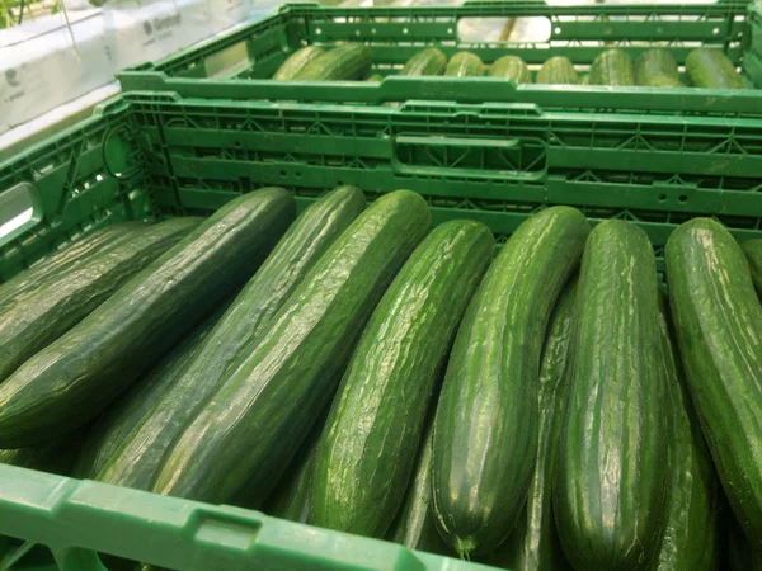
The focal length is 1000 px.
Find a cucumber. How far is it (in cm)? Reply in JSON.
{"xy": [498, 385], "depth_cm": 67.2}
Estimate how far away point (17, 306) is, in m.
0.782
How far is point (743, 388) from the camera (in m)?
0.661
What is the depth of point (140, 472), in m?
0.662
